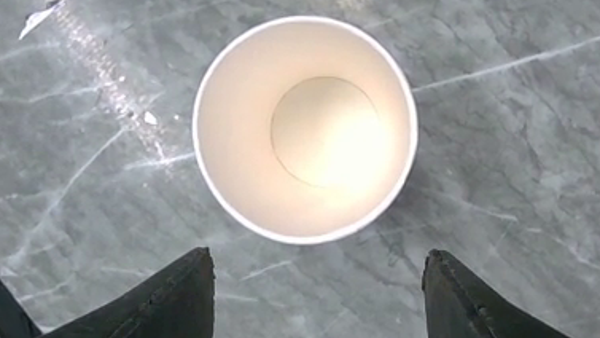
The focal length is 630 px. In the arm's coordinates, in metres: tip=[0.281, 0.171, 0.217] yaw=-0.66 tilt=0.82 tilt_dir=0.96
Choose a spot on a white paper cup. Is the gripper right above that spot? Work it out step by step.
White paper cup: pixel (304, 110)
Going straight down, the gripper lands at: (345, 215)
Gap right in the picture ≈ -0.029 m
Gap up in the picture ≈ 0.049 m
Picture right, in the arm's axes = (cos(yaw), sin(yaw)) = (cos(-0.66), sin(-0.66)) = (0.790, -0.613)
Picture up, in the arm's axes = (-sin(yaw), cos(yaw)) = (0.613, 0.790)
Move = gap right × picture right + gap up × picture up = -0.029 × (0.790, -0.613) + 0.049 × (0.613, 0.790) = (0.007, 0.056) m
Goal = tip + move = (0.281, 0.171) + (0.007, 0.056) = (0.288, 0.227) m
Distance to move = √(0.007² + 0.056²) = 0.056 m
Lined up (within 0.02 m)? 0.056 ≥ 0.02, so no
